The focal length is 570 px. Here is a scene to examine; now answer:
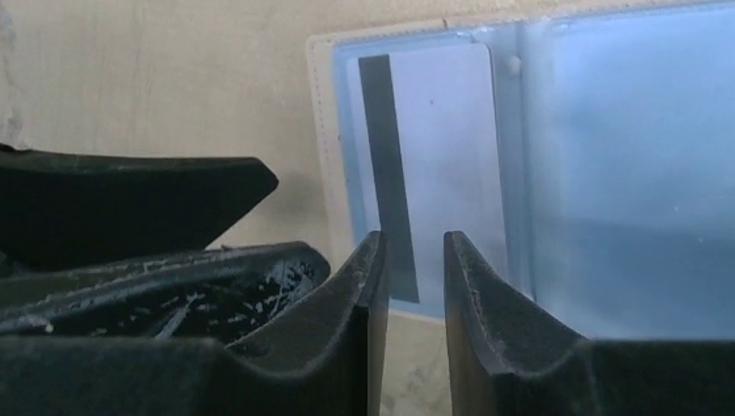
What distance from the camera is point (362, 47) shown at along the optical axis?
0.198 meters

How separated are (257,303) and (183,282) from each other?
20 mm

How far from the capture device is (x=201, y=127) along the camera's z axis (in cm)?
27.2

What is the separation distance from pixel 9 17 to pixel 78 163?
25.1 centimetres

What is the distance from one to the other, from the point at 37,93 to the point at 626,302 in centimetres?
36.9

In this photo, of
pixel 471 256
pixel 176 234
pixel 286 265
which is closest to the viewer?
pixel 471 256

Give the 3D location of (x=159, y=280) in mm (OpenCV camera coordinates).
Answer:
(-47, 16, 136)

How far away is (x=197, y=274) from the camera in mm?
140

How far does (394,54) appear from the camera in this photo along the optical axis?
0.624 ft

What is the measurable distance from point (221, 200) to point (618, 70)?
5.33 inches

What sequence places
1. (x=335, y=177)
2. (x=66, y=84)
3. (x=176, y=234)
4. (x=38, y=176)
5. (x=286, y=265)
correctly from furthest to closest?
(x=66, y=84)
(x=335, y=177)
(x=176, y=234)
(x=38, y=176)
(x=286, y=265)

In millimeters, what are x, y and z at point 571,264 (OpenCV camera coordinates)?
(62, 17, 168)

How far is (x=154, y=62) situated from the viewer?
0.930 ft

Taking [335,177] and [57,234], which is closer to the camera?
[57,234]

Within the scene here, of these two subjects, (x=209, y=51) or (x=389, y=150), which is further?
(x=209, y=51)

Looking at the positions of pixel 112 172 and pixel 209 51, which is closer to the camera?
pixel 112 172

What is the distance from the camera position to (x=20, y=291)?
0.412ft

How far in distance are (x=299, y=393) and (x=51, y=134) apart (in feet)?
1.263

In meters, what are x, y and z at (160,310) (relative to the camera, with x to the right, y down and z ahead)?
(-0.048, 0.024, 0.139)

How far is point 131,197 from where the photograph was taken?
19.2cm

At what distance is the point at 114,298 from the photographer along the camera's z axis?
0.132 meters

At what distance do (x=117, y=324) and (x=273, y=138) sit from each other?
12.1 centimetres

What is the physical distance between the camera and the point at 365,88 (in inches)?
7.95
